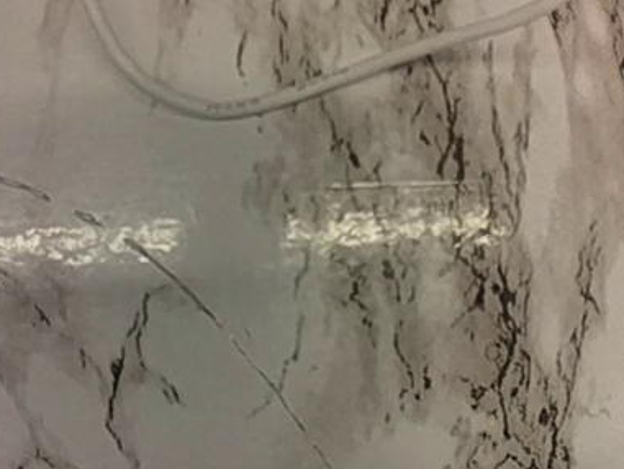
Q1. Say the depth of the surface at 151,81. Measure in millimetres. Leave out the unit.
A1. 88

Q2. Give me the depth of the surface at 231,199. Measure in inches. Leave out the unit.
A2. 3.6

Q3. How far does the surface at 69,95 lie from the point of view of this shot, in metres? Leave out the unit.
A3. 0.088

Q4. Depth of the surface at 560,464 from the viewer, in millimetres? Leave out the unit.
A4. 102

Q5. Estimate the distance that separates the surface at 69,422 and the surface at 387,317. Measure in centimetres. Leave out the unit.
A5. 5.9

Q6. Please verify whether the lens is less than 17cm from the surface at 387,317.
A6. yes

